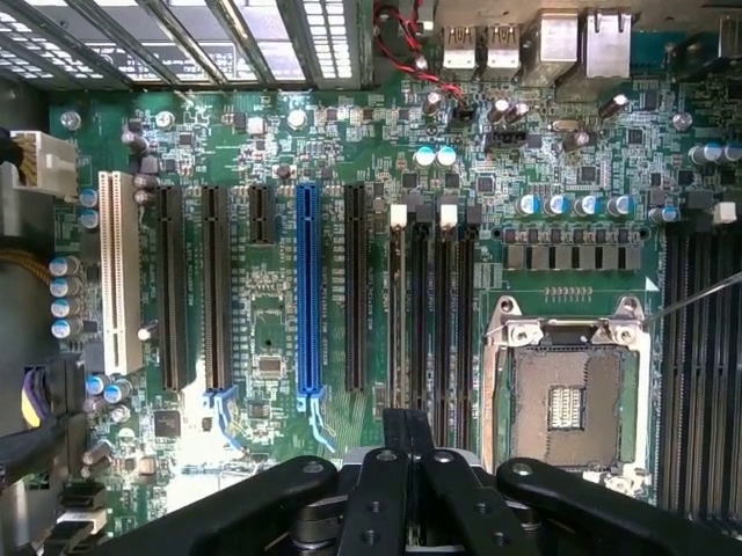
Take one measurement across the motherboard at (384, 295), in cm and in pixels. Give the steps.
Real span ≈ 26.6 cm
Endpoints: (74, 315), (663, 278)
Apparent span = √((663 - 74)² + (315 - 278)²) = 590 px
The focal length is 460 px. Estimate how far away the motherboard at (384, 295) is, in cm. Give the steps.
Depth = focal length × real span / apparent span = 460 × 26.6 / 590 = 20.7 cm
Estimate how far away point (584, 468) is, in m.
0.207
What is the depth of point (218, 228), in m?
0.195
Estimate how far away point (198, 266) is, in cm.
20.4
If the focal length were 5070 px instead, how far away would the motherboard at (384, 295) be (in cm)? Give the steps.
Depth = focal length × real span / apparent span = 5070 × 26.6 / 590 = 228.6 cm
